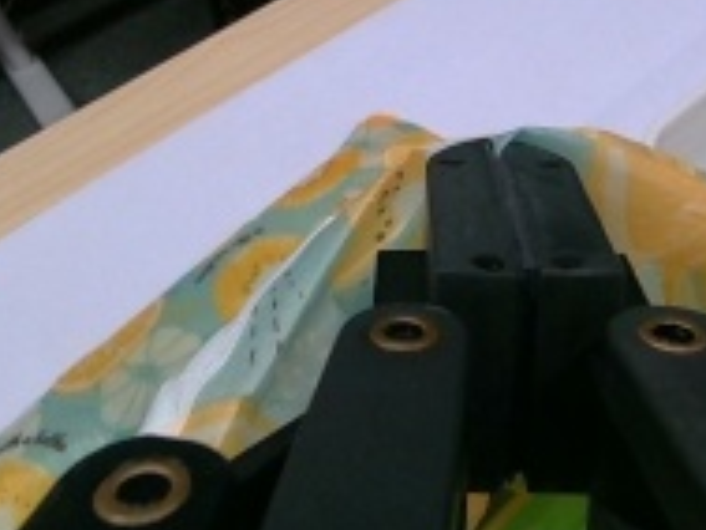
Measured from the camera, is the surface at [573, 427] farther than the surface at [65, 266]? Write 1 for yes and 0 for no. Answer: 0
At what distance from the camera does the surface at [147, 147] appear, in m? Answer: 0.440
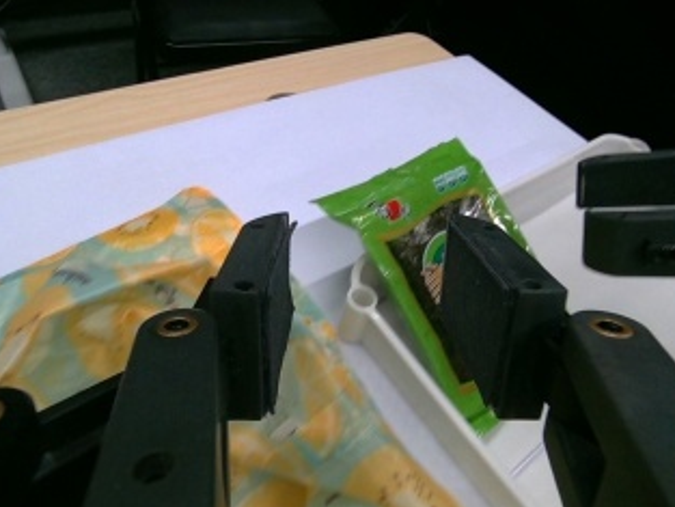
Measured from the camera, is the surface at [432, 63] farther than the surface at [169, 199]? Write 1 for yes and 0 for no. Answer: 1
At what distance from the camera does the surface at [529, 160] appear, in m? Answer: 0.430
